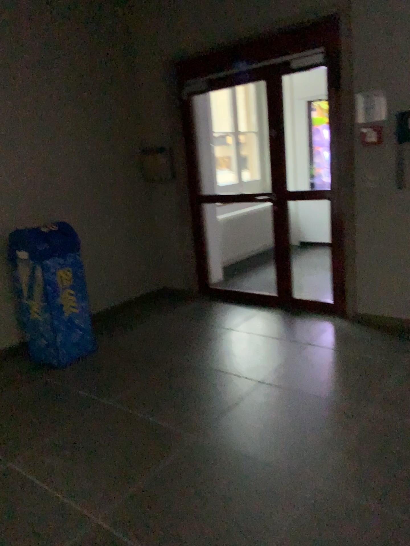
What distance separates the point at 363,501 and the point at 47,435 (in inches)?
68.6

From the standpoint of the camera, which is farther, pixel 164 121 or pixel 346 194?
pixel 164 121

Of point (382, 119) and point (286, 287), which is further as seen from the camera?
point (286, 287)

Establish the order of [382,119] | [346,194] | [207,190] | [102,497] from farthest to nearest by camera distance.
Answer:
[207,190] → [346,194] → [382,119] → [102,497]

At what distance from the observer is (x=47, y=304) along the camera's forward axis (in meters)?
3.37

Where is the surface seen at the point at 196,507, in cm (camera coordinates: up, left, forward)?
(-104, 3, 195)

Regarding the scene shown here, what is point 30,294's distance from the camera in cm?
359

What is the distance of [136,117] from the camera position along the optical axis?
465 cm

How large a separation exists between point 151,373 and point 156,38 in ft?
10.8

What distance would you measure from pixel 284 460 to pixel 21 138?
318 centimetres

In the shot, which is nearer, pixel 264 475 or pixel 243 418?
pixel 264 475

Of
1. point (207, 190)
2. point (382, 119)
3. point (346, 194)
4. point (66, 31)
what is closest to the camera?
point (382, 119)

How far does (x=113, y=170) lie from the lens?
455 centimetres

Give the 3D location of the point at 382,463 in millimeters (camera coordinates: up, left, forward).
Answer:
(-917, -834, 2121)

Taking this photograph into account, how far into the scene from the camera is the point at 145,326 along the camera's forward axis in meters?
4.28

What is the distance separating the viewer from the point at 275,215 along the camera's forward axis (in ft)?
13.5

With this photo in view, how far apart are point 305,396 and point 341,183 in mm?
1758

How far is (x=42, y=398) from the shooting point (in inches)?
121

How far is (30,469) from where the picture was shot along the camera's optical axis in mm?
2336

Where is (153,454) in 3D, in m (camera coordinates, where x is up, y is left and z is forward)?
(-0.97, 0.26, 2.35)

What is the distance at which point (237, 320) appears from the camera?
4.22 meters

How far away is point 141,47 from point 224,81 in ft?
3.35

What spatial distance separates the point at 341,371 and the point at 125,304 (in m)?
2.57
